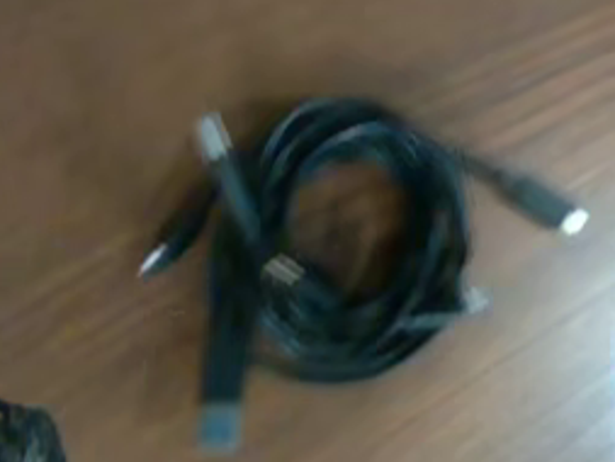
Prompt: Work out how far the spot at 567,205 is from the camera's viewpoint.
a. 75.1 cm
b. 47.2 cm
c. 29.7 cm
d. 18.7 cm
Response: c. 29.7 cm

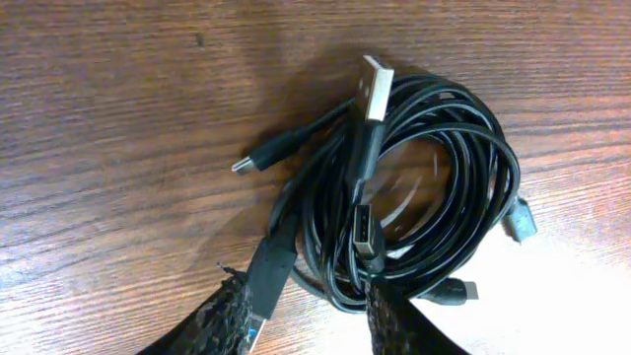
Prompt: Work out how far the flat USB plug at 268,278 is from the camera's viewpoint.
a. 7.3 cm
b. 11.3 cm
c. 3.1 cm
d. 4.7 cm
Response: b. 11.3 cm

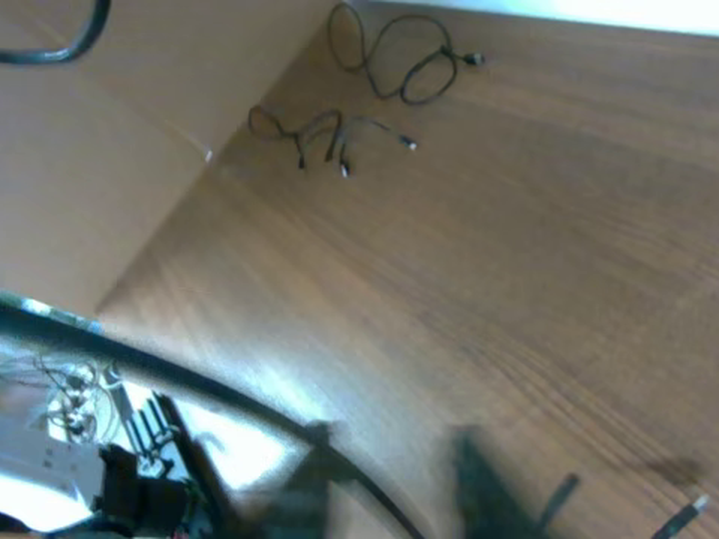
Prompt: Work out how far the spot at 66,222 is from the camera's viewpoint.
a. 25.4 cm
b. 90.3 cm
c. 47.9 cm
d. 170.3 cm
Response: b. 90.3 cm

